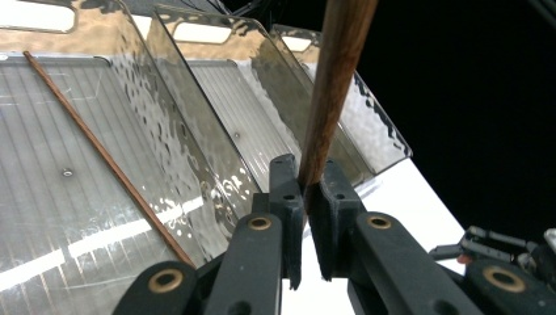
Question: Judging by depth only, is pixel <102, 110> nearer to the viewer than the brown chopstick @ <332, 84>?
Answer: no

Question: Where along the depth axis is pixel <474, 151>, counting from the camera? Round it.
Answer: I'd estimate 1.05m.

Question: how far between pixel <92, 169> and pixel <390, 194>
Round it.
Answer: 0.44m or so.

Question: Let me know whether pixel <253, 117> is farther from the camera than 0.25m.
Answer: yes

